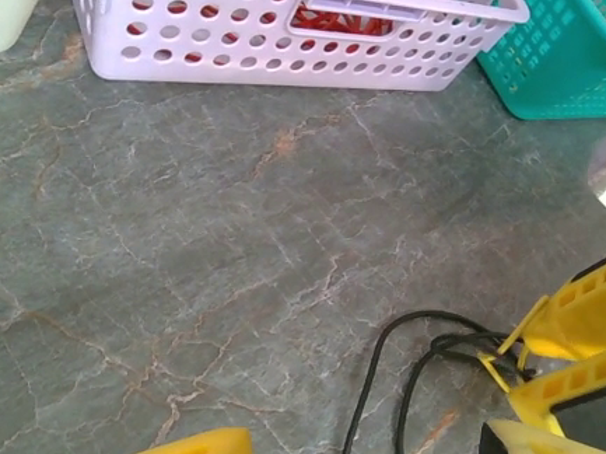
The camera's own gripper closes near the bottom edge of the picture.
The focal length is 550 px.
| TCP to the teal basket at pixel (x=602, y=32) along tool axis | 282 mm |
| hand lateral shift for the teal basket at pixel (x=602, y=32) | right by 141 mm |
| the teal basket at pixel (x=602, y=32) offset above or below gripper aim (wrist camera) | up by 45 mm |
